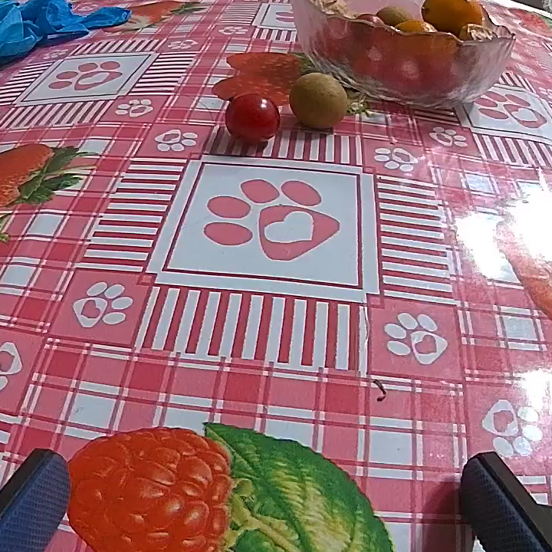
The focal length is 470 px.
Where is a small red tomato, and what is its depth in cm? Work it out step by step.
Pixel: (253, 119)
Endpoints: (225, 118), (280, 118)
Size in the image = 280 − 225 = 55 px
Actual size ≈ 2.3 cm
Depth = focal length × actual size ÷ size in the image = 470 × 2.3 ÷ 55 = 19.7 cm
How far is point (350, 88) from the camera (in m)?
0.229
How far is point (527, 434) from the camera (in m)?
0.119
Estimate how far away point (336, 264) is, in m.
0.156
